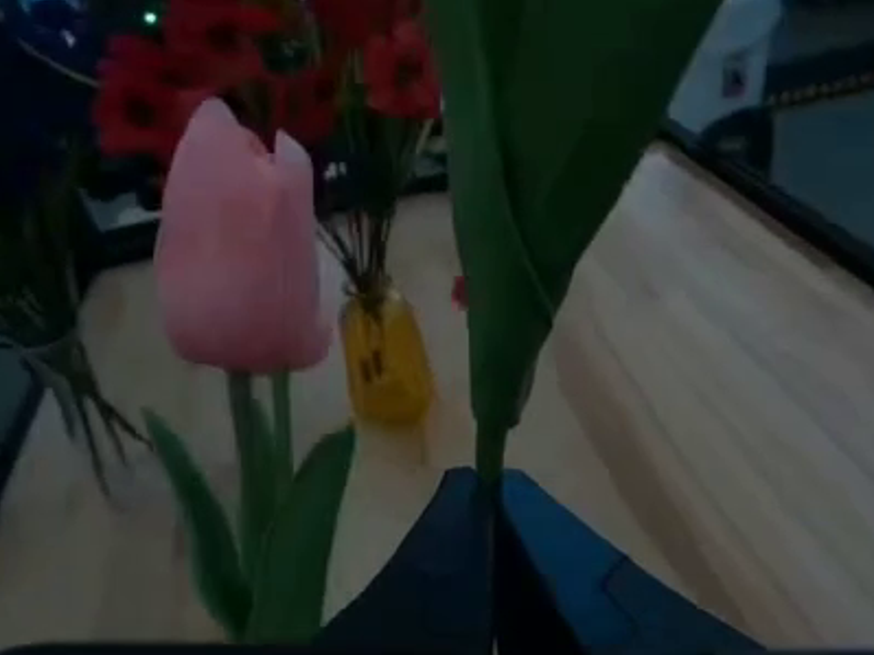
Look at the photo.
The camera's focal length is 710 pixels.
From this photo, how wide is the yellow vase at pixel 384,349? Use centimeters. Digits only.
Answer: 5.8
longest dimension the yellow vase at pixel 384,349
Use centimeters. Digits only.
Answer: 10.1
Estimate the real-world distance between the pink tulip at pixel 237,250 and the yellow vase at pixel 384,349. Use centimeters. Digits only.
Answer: 38.9
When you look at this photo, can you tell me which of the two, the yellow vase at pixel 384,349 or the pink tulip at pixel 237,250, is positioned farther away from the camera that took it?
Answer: yellow vase
